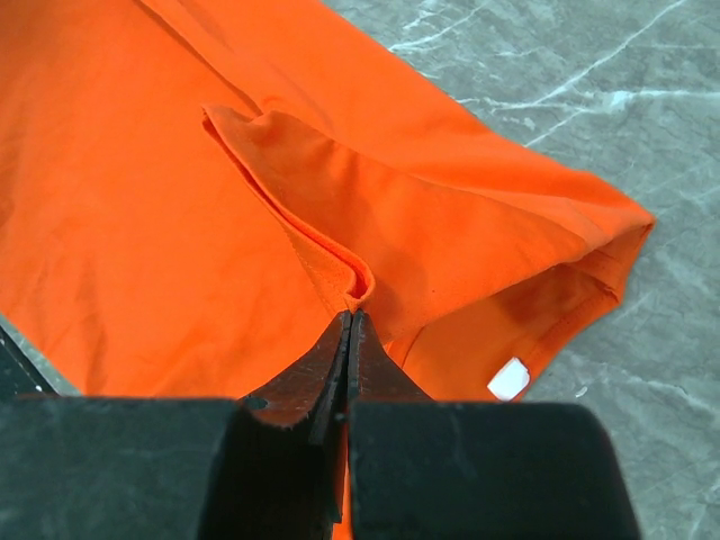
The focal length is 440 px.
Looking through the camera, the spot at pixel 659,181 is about 272 mm away.
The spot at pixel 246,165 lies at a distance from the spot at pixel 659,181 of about 247 mm.
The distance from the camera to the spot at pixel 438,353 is 290 mm.
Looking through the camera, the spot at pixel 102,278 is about 343 mm away.
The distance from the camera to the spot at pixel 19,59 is 364 mm.
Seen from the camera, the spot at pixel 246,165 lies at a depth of 203 mm.
